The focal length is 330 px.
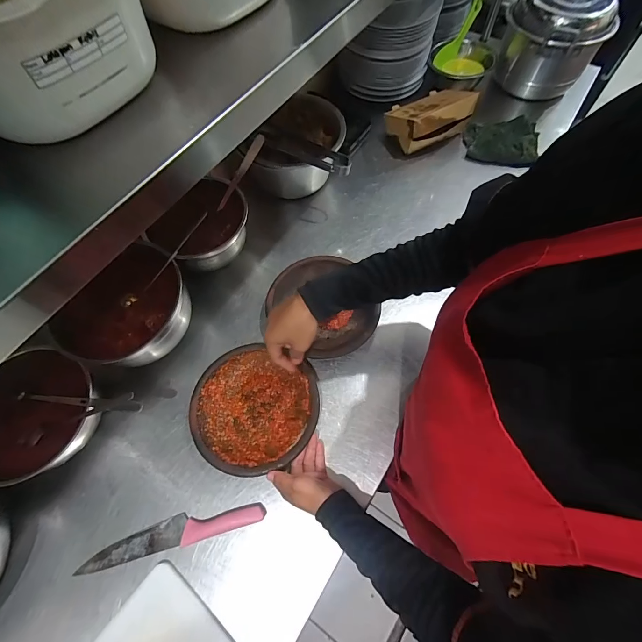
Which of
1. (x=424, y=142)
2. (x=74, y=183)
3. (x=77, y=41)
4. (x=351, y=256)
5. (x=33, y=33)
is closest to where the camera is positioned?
(x=33, y=33)

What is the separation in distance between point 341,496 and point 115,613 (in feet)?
1.08

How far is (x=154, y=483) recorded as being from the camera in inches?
20.05

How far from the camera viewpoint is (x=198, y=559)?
1.527ft

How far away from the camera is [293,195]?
0.74 metres

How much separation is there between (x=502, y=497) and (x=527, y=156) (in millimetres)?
799

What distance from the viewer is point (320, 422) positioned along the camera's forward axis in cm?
53.9

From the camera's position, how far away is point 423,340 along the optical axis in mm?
585

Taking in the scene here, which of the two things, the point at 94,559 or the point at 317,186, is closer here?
the point at 94,559

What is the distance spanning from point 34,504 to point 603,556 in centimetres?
69.9

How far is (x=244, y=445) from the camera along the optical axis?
1.688 feet

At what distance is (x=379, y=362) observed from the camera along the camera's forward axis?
1.906ft

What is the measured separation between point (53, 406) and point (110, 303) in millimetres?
167

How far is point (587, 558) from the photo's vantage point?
0.524ft

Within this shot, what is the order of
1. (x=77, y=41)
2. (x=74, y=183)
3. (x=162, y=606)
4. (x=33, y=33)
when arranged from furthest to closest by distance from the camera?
(x=162, y=606) > (x=74, y=183) > (x=77, y=41) > (x=33, y=33)

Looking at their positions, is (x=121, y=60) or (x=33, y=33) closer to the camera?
(x=33, y=33)

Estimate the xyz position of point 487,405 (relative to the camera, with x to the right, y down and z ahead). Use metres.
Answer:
(0.102, 0.051, 0.202)

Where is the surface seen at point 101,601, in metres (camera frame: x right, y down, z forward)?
(-0.292, 0.372, 0.440)

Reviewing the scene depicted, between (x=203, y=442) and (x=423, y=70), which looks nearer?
(x=203, y=442)

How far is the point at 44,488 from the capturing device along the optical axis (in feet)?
1.70

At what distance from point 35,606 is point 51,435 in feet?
0.77

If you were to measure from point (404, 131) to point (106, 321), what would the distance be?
0.70m

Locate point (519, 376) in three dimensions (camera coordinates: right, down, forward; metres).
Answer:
(0.126, 0.035, 0.210)
